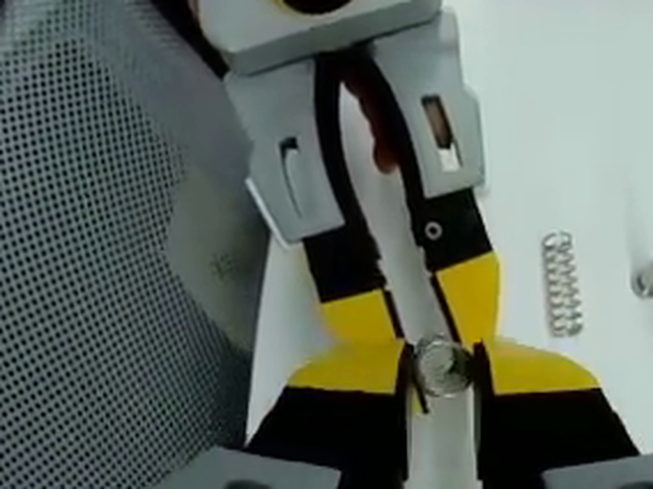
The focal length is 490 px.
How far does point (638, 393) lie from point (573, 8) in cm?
30.4

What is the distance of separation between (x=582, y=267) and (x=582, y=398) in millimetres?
172

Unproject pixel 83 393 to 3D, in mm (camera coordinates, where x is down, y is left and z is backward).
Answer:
(71, 109, -191)

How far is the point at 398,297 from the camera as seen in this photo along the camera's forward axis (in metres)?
0.24

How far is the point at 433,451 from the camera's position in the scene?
203mm

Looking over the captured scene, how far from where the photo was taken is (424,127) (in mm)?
153

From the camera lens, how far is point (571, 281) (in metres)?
0.22

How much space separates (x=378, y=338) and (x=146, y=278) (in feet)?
0.42

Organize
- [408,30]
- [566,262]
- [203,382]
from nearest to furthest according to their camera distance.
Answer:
[408,30], [566,262], [203,382]

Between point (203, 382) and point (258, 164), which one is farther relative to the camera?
point (203, 382)

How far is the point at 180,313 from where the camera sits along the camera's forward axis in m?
0.25

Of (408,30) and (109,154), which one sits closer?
(408,30)

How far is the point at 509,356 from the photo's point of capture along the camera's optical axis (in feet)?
0.33

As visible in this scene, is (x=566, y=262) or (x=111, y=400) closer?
(x=111, y=400)

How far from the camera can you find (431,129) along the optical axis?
15.4 cm

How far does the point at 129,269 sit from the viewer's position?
0.729 feet

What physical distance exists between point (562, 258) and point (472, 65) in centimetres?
15.6

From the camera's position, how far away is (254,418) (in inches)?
8.93

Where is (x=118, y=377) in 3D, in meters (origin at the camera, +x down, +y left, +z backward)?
(0.065, 0.098, -0.207)

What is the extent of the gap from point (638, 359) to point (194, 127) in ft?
0.85

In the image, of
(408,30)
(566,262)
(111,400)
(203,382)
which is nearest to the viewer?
(408,30)

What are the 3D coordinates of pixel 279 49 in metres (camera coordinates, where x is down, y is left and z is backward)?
(-0.060, 0.016, -0.143)

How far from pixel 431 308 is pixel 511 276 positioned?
0.145ft
